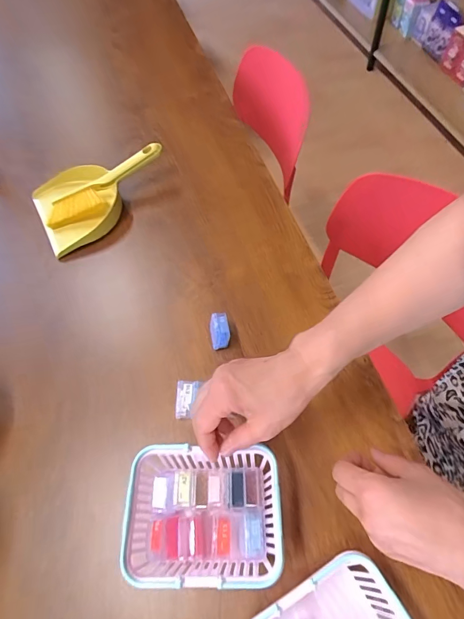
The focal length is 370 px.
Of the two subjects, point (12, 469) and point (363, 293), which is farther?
point (12, 469)

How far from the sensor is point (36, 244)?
2.115 feet

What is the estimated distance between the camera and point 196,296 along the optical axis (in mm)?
600

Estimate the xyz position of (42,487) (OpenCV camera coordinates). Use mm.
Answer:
(-244, 229, 480)

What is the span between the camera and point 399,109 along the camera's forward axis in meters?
1.782

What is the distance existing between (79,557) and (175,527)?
12.7cm

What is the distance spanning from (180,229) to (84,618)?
55.6 centimetres

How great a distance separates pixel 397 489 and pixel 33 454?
0.452 m

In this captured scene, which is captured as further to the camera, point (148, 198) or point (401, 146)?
point (401, 146)

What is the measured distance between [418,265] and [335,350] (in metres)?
0.103

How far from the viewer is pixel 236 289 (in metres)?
0.600

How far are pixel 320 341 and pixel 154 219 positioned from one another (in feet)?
1.506

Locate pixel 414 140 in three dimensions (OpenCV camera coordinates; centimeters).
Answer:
(85.1, -79.1, 174.3)

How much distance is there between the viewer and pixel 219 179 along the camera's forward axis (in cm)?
73.4

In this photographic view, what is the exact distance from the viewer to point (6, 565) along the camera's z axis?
433 mm

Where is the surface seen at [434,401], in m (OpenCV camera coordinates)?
(0.206, 0.093, 0.379)

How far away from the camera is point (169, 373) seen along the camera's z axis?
0.552 metres

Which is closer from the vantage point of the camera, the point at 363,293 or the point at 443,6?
the point at 363,293

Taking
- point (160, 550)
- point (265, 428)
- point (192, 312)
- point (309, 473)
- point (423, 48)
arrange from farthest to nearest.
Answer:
point (423, 48) → point (192, 312) → point (309, 473) → point (160, 550) → point (265, 428)

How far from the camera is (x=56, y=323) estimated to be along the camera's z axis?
0.598m

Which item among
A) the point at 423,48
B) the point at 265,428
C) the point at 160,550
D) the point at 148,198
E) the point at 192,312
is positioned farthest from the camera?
the point at 423,48

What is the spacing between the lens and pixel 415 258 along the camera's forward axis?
0.330m

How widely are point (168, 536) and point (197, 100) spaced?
82.8 centimetres
